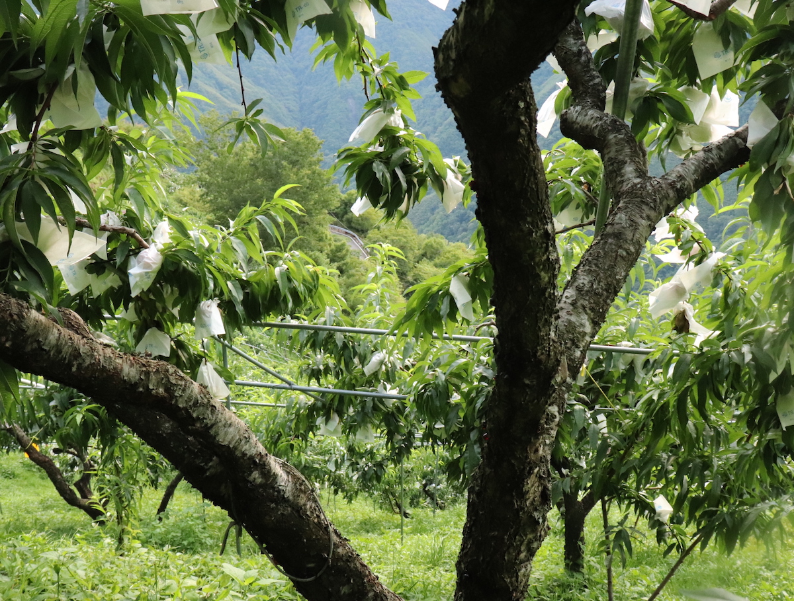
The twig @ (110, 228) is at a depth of 2.86 metres.
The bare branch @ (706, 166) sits 2.63 metres from the camera.
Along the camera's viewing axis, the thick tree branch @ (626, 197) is 2.55 metres out.
